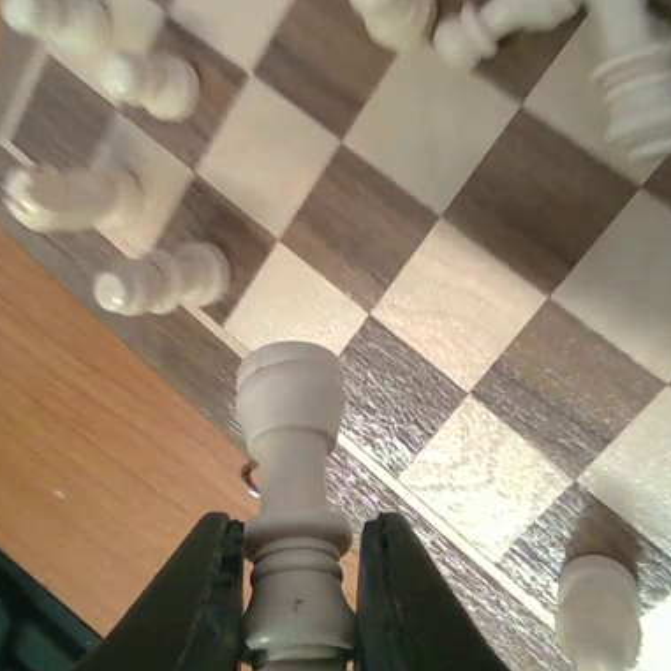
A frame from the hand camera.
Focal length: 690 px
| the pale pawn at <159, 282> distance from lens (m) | 0.160 |
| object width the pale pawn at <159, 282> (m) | 0.015 |
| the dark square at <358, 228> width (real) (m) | 0.029 |
